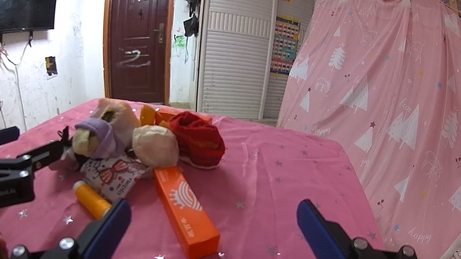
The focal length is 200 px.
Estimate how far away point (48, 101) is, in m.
1.386
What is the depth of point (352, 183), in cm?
22.4
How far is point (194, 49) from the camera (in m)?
1.963
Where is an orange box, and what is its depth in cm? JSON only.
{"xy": [185, 208], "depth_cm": 14.6}
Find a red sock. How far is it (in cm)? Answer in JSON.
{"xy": [200, 141], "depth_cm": 19.4}
